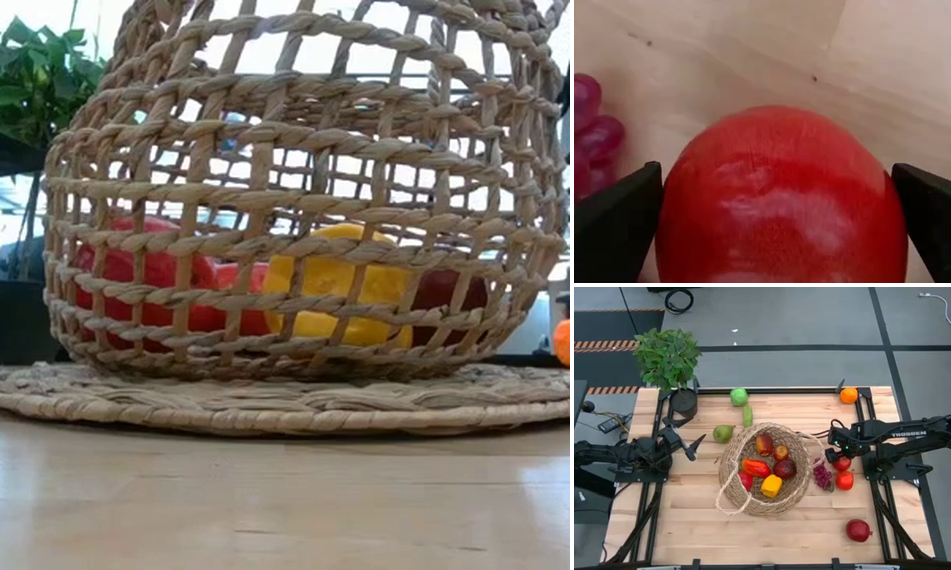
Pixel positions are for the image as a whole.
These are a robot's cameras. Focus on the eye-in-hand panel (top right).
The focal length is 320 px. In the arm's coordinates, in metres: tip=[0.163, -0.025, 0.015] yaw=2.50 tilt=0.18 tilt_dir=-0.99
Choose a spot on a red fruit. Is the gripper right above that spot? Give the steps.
Red fruit: pixel (778, 202)
Going straight down, the gripper lands at: (782, 174)
Gap right in the picture ≈ 0.001 m
Gap up in the picture ≈ 0.008 m, after correcting for the viewing angle (in raw pixels, the point is below the landing spot)
Picture right, in the arm's axes = (cos(yaw), sin(yaw)) = (cos(2.50), sin(2.50)) = (-0.801, 0.598)
Picture up, in the arm's axes = (-sin(yaw), cos(yaw)) = (-0.598, -0.801)
Move = gap right · picture right + gap up · picture up = 0.001 · (-0.801, 0.598) + 0.008 · (-0.598, -0.801) = (-0.006, -0.006) m
Target = tip + move = (0.163, -0.025) + (-0.006, -0.006) = (0.157, -0.031) m
Length of the move = √((-0.006)² + (-0.006)²) = 0.008 m
Lined up (within 0.02 m)? 0.008 < 0.02, so yes
